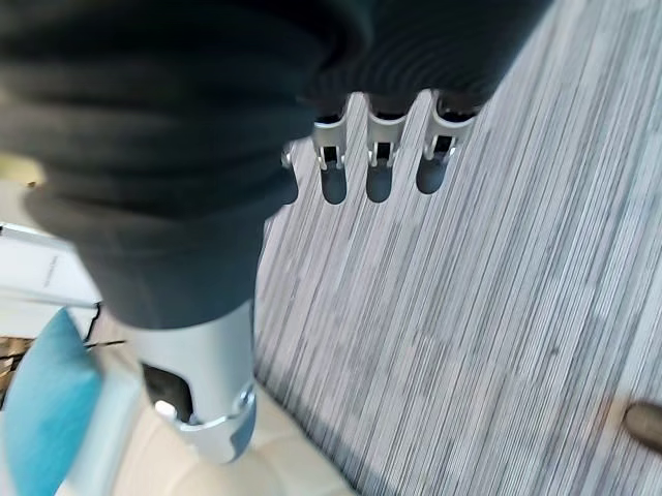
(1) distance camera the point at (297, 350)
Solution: Approx. 1039 millimetres
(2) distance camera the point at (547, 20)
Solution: Approx. 728 millimetres
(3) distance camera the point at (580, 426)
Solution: Approx. 517 millimetres
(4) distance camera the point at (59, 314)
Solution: Approx. 1027 millimetres
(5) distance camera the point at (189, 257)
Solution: Approx. 51 millimetres
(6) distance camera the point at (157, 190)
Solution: Approx. 45 millimetres
